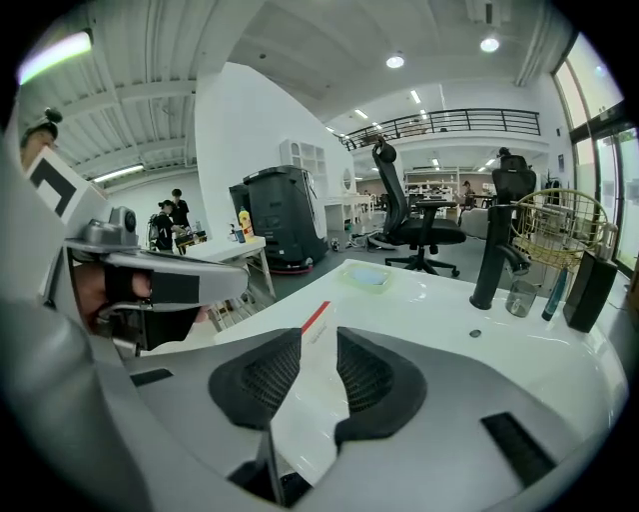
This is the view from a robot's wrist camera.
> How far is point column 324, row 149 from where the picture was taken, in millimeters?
around 3176 millimeters
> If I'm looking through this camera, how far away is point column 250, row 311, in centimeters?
around 107.8 centimeters
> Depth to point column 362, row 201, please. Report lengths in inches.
around 166.3 inches
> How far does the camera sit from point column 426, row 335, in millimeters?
around 178 millimeters
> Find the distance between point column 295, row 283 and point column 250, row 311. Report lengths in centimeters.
around 44.3 centimeters
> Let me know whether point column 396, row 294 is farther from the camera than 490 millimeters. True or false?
false
